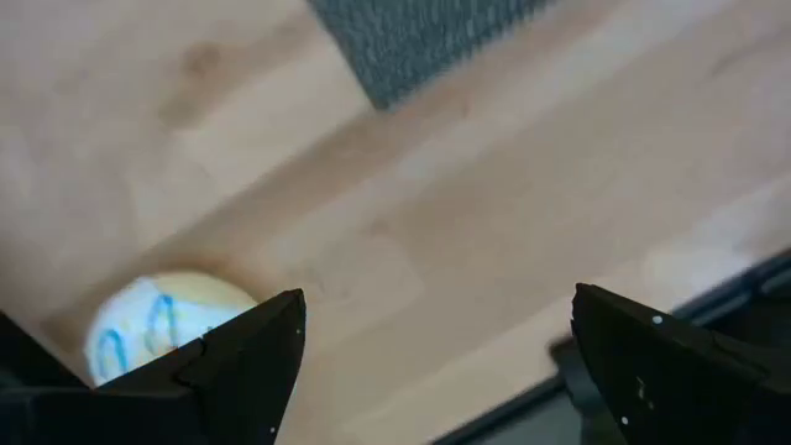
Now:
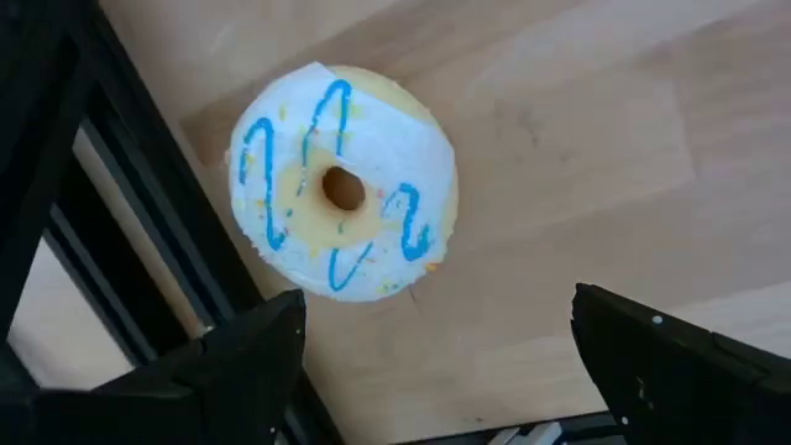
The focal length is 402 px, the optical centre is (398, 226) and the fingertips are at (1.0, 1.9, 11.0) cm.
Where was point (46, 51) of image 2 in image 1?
out of view
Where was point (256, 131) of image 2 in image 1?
[107, 339]
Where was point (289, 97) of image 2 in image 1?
[127, 314]
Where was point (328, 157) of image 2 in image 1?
[167, 348]
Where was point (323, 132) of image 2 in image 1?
[159, 332]
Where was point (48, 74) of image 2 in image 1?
out of view
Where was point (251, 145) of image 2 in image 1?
[105, 349]
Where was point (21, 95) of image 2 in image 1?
out of view
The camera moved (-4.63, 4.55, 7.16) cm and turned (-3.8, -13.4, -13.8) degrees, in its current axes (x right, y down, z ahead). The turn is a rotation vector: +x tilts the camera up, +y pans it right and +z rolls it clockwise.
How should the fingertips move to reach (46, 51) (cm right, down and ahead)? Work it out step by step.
Match in image 1: out of view, so can't triangulate
Depth by eye ≈ 14.4 cm
Right of the camera ≈ -12.8 cm
Down from the camera ≈ -6.4 cm
From the fingertips = (right, down, depth) − fingertips = (-12.8, -6.4, 14.4) − (1.0, 1.9, 11.0) = (-13.8, -8.3, 3.4) cm
If I closed now, would that point be between the fingertips? no
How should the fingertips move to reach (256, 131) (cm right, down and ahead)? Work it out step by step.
Match in image 1: (107, 339)
Lens distortion: small
Corrected for the turn = (107, 339) rotated by (3.8, 13.4, 13.8) degrees = (221, 246)
Parallax in y = 246 − 131 = 115 px
Pixels from centre = 246 − 226 = 20 px
Depth = (focal length × move down − pixels from centre × move ahead) ÷ parallax = (402 × 4.55 − 20 × 7.16) ÷ 115 = (1829.1 − 143.2) ÷ 115 = 1685.9 ÷ 115 = 14.7 cm
Right of the camera = (x − centre x) × depth ÷ focal length = (256 − 398) × 14.7 ÷ 402 = -5.2 cm
Down from the camera = (y − centre y) × depth ÷ focal length = (131 − 226) × 14.7 ÷ 402 = -3.5 cm
From the fingertips = (right, down, depth) − fingertips = (-5.2, -3.5, 14.7) − (1.0, 1.9, 11.0) = (-6.2, -5.4, 3.7) cm
If I closed now, would that point be between the fingertips? no
